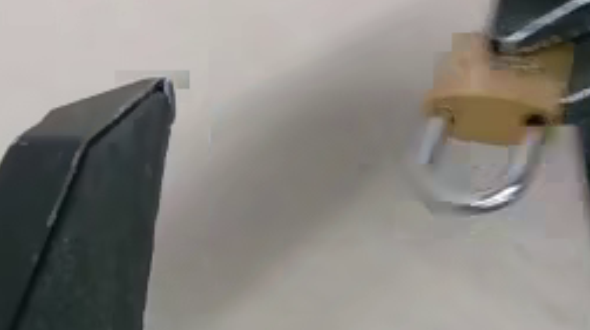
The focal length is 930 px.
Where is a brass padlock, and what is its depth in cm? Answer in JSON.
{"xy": [495, 99], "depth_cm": 16.1}
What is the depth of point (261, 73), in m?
0.383
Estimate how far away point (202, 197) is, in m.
0.321
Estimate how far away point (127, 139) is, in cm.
8.6
